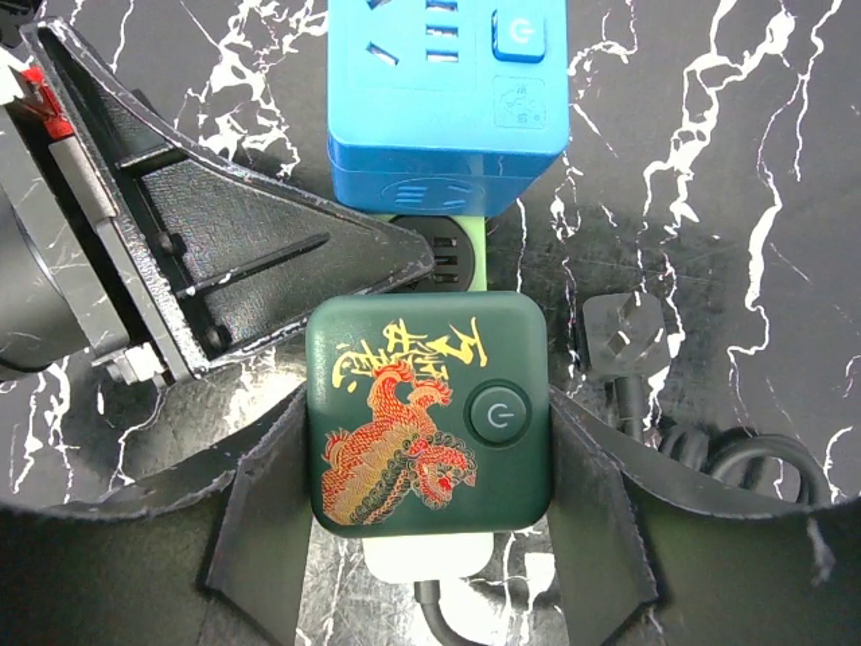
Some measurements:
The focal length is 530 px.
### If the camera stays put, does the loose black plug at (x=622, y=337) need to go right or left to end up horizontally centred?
left

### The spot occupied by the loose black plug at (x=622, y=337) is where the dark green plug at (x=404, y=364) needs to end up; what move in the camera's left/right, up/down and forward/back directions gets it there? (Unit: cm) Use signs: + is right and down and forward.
[9, 0, 10]

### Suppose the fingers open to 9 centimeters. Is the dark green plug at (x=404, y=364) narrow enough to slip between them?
Yes.

